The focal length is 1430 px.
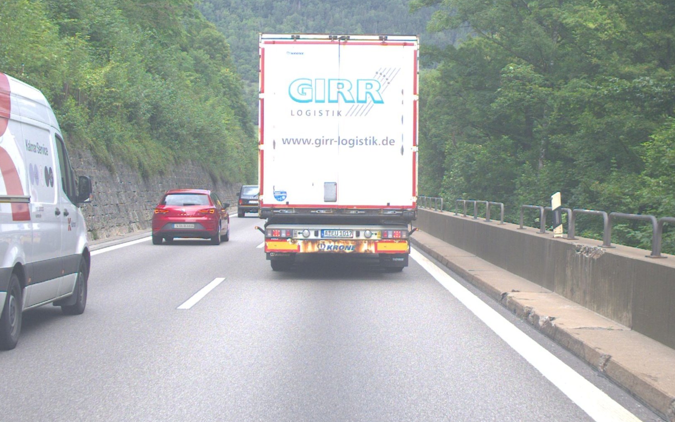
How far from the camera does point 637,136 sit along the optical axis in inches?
1729

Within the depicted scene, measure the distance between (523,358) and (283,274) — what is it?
474 inches

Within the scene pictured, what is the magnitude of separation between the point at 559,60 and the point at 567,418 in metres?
51.6

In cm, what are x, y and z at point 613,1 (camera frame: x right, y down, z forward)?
(828, -625, 4277)

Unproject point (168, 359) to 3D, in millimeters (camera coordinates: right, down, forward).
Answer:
(-1476, 1283, 12455)

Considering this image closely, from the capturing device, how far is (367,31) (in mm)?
22052

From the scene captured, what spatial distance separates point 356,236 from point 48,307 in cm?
898

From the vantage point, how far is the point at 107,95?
145ft

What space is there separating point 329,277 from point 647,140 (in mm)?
22546

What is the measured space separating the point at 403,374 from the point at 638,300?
3.57 metres

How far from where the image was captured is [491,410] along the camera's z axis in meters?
9.87

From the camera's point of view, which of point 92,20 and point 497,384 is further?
point 92,20

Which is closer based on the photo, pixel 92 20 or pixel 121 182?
pixel 121 182

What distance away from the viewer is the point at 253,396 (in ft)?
34.3

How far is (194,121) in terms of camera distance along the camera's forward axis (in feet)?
213

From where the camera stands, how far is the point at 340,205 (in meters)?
22.1

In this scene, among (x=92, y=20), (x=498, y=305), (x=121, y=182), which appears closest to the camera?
(x=498, y=305)

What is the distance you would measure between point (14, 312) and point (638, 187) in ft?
99.7

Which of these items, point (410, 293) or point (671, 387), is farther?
point (410, 293)

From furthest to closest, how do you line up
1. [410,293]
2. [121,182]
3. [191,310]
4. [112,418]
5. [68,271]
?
[121,182] > [410,293] > [191,310] > [68,271] > [112,418]

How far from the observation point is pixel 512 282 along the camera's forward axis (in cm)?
2104

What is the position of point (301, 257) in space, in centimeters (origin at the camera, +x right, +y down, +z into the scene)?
(-62, 81, 2464)

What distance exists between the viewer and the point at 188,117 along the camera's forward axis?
6208 cm
